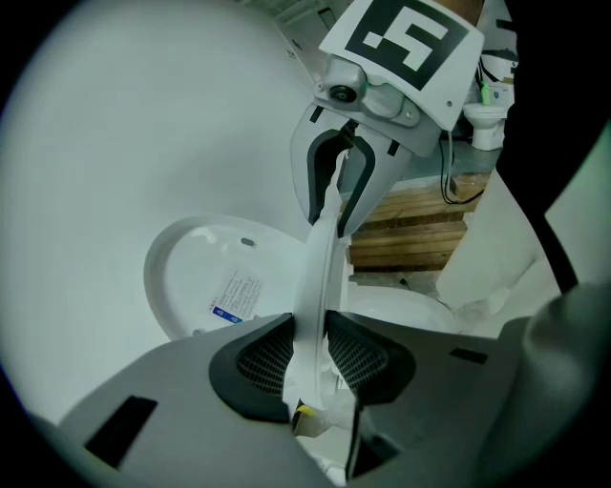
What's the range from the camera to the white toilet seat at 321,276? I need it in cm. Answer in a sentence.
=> The estimated depth of the white toilet seat at 321,276 from the camera is 11.8 centimetres.
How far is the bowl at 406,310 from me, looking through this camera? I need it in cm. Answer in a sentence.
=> The camera sees the bowl at 406,310 at a depth of 46.3 centimetres.
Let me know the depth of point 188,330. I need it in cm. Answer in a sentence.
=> The camera is separated from point 188,330 by 22.8 centimetres.
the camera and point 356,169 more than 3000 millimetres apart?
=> nope
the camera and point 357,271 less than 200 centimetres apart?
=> yep
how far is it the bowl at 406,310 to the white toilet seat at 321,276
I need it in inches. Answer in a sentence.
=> The actual distance between the bowl at 406,310 and the white toilet seat at 321,276 is close to 22.1 inches.
